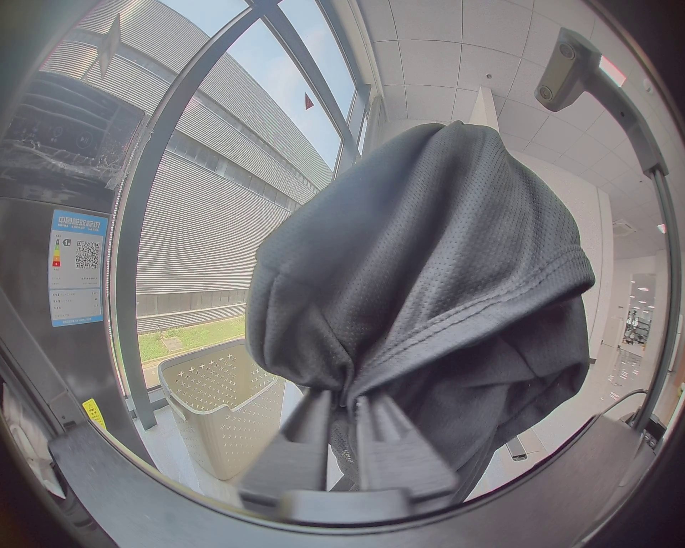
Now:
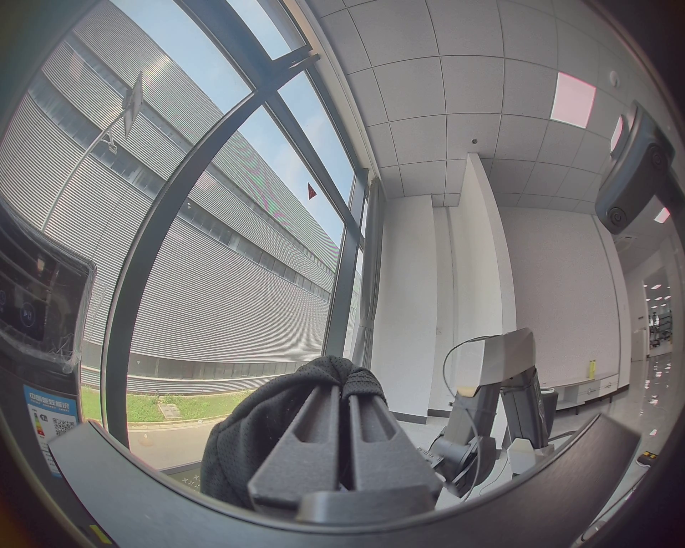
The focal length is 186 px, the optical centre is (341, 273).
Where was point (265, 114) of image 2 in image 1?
[262, 26]
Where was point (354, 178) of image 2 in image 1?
[354, 93]
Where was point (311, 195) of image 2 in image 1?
[308, 105]
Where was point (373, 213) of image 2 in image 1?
[372, 131]
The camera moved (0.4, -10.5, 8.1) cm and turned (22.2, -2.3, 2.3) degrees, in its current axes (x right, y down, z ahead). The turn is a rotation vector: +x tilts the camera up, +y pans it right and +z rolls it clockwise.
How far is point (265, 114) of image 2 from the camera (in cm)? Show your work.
Same point in image 1: (262, 26)
Lens distortion: too large to triangulate
Depth by eye: about 75.1 cm
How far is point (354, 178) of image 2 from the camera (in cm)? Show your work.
Same point in image 1: (354, 93)
Lens distortion: too large to triangulate
Depth by eye: about 185.5 cm
